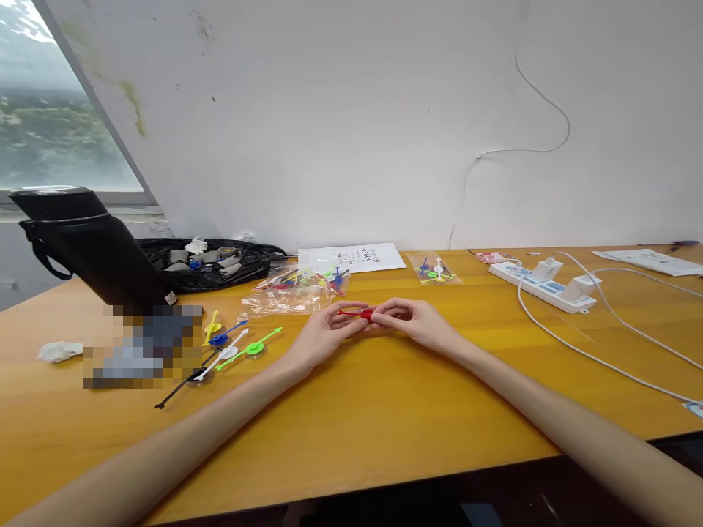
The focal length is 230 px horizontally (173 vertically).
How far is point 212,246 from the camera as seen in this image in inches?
26.46

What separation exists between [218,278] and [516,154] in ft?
2.68

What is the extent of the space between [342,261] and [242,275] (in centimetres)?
23.6

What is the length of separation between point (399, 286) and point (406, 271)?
8.0cm

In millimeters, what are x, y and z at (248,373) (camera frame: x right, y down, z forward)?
(-139, 201, 341)

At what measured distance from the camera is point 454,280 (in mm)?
524

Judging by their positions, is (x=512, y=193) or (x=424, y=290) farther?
(x=512, y=193)

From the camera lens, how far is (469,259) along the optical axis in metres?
0.66

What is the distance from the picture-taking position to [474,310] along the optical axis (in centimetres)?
43.4

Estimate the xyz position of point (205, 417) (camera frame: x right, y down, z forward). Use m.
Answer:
(-0.135, 0.193, 0.240)

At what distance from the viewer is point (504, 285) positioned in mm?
500

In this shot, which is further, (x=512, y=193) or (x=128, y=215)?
(x=128, y=215)

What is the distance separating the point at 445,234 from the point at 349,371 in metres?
0.56

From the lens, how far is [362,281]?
549mm

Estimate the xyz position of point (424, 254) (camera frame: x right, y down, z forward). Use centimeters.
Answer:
(20.6, -3.5, 62.2)

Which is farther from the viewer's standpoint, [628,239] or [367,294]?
[628,239]

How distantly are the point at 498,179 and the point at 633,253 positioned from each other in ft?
2.00

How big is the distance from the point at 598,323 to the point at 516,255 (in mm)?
366

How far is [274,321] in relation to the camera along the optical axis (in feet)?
1.35

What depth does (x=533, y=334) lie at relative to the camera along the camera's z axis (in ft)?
1.21

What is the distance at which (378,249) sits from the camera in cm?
67.3

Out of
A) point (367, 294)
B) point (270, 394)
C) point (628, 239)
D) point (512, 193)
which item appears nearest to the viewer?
point (270, 394)

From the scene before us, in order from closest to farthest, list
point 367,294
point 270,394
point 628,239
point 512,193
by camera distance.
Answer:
point 270,394 → point 367,294 → point 512,193 → point 628,239
